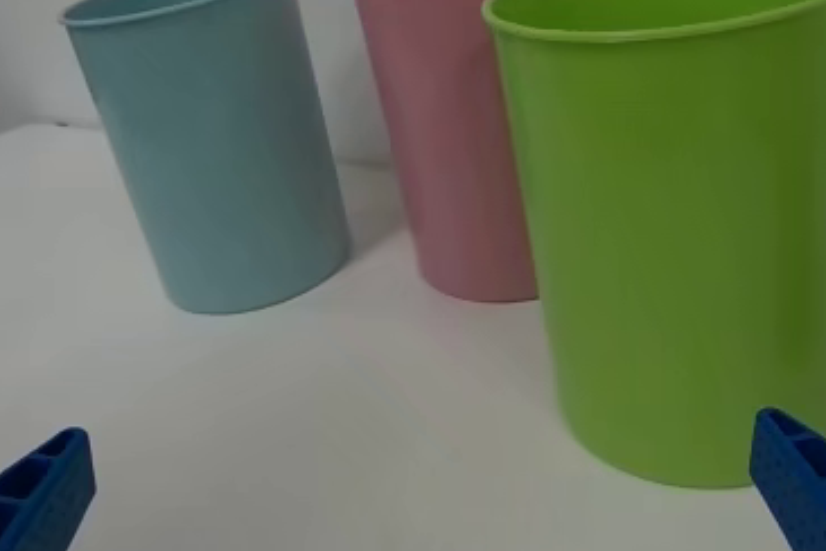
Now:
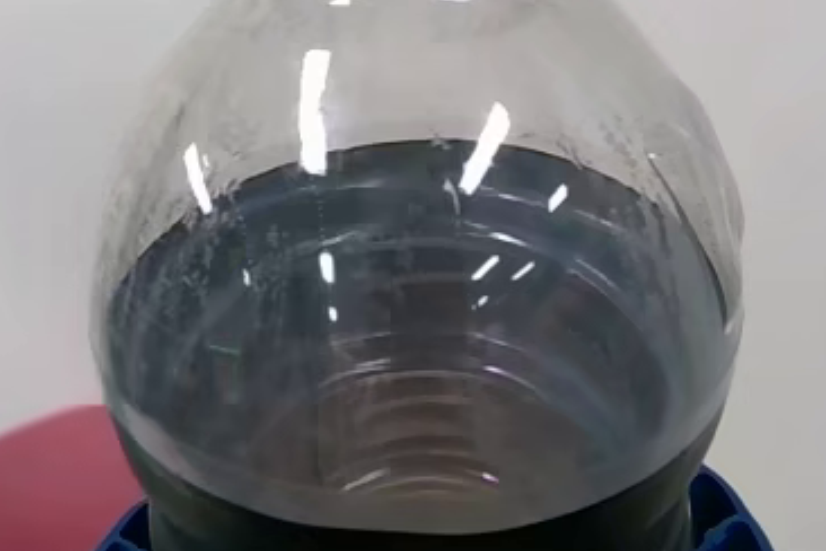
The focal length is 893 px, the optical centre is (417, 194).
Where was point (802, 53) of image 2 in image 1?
out of view
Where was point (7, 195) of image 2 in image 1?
out of view
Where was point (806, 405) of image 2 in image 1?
out of view
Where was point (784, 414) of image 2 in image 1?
out of view
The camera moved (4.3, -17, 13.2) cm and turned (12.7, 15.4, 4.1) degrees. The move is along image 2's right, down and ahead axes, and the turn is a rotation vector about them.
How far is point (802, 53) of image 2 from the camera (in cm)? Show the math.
Same point in image 1: out of view, so can't triangulate
Depth ≈ 35.4 cm
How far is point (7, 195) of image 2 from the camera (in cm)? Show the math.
Same point in image 1: out of view, so can't triangulate
Depth ≈ 50.0 cm
